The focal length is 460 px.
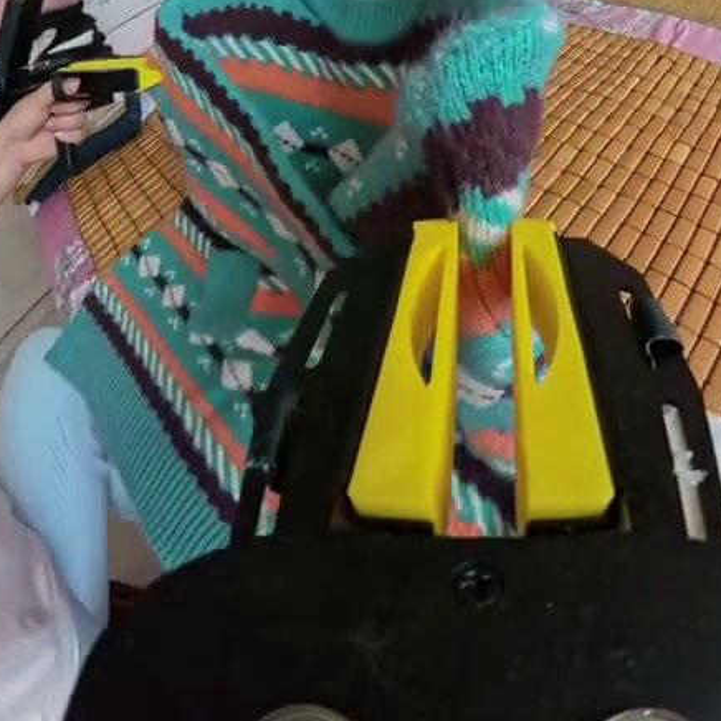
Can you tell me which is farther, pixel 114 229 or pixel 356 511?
pixel 114 229

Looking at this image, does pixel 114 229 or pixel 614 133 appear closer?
pixel 614 133

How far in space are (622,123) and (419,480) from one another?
64.9 cm

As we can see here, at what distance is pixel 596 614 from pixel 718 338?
436mm

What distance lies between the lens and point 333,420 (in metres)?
0.078

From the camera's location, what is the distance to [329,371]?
84mm

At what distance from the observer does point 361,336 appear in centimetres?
8.8

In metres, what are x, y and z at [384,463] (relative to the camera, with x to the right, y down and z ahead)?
(0.003, 0.016, 0.072)

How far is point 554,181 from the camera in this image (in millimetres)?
498

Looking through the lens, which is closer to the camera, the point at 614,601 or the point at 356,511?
the point at 614,601

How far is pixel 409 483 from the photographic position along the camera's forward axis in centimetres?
6.9

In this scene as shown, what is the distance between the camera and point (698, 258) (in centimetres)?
39.0

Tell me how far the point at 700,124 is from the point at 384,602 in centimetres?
69.9

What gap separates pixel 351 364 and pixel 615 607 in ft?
0.185

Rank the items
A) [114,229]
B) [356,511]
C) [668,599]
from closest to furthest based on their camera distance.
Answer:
[668,599], [356,511], [114,229]

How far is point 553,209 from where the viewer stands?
1.575ft

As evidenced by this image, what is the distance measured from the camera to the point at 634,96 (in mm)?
518

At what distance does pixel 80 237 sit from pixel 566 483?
0.882 meters

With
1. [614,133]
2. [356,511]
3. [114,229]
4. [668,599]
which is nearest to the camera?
[668,599]

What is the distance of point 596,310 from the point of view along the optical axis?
3.19 inches

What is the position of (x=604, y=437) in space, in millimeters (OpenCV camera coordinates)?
(36, 14, 66)

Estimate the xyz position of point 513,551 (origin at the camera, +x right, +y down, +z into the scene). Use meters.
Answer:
(0.017, 0.024, 0.054)

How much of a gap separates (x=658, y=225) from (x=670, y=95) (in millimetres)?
283
